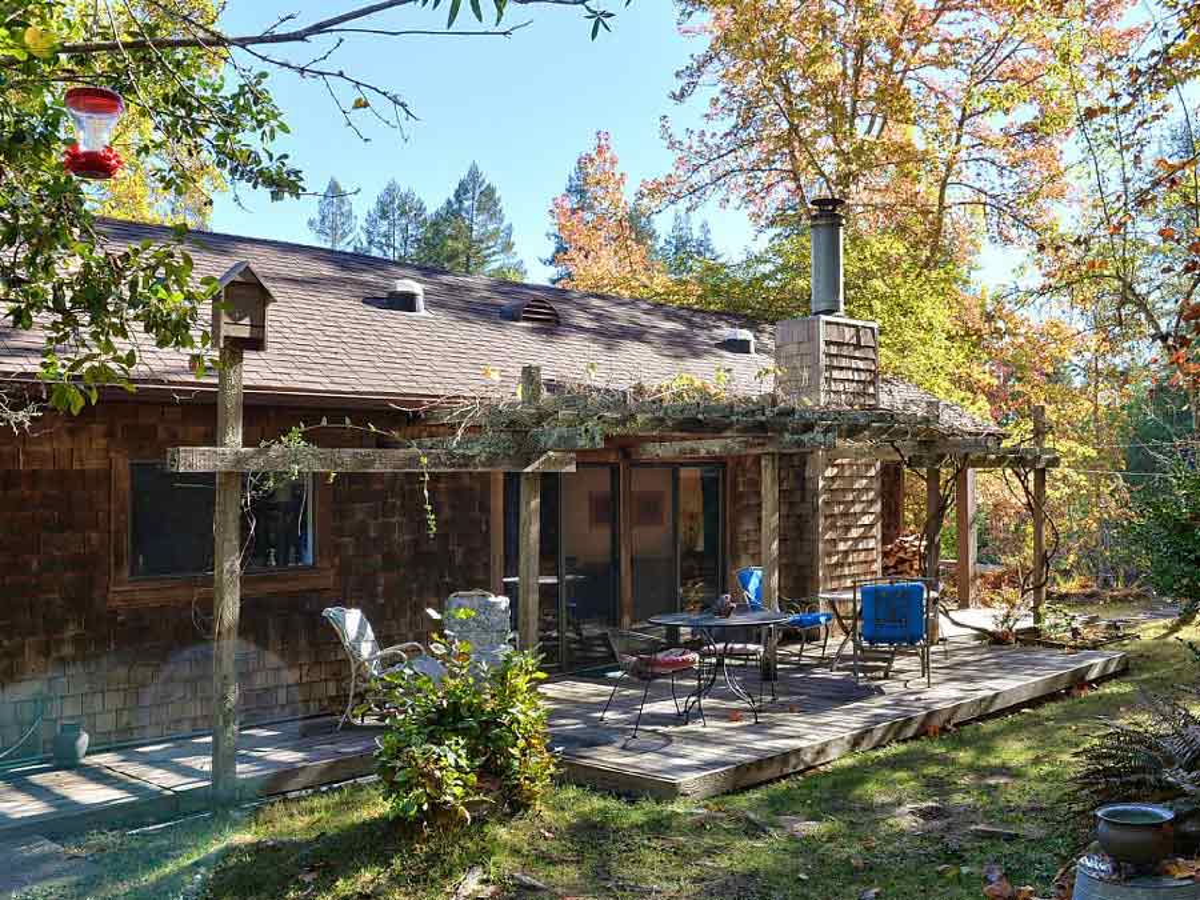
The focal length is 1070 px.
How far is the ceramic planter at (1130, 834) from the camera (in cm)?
403.9
